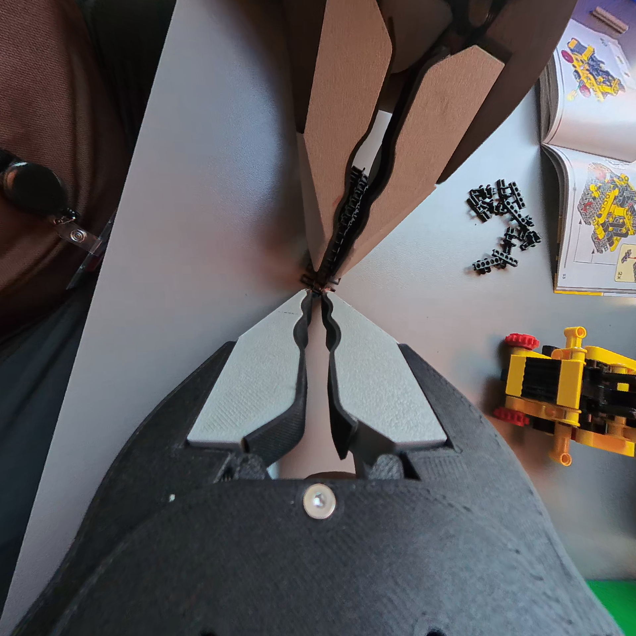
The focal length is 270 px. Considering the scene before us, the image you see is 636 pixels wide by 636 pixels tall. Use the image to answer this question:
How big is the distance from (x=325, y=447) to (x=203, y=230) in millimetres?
136

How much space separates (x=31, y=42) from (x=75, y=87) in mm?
31

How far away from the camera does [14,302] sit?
0.204 metres

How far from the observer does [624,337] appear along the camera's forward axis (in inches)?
8.33

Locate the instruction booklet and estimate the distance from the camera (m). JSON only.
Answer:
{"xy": [592, 172], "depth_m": 0.198}

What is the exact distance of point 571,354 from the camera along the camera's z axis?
0.144 metres

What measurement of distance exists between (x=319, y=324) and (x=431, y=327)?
0.075 m

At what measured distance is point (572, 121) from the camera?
0.670 ft

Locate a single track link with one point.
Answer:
(318,285)

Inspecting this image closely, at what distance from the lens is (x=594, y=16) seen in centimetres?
24.2

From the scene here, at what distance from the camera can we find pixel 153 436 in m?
0.065

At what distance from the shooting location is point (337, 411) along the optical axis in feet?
0.239

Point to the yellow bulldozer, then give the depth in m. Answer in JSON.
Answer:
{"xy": [564, 389], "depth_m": 0.138}

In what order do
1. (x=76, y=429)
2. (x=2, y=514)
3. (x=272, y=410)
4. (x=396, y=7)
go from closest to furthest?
(x=272, y=410)
(x=396, y=7)
(x=76, y=429)
(x=2, y=514)

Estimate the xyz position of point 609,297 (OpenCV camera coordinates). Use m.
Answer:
(0.231, -0.016, 0.212)

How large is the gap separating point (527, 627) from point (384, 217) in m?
0.121

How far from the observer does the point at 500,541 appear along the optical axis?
45 millimetres

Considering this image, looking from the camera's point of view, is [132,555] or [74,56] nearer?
[132,555]

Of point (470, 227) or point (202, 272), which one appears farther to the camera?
point (470, 227)

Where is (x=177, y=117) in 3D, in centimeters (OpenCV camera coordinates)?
(-7.8, -11.0, 14.7)
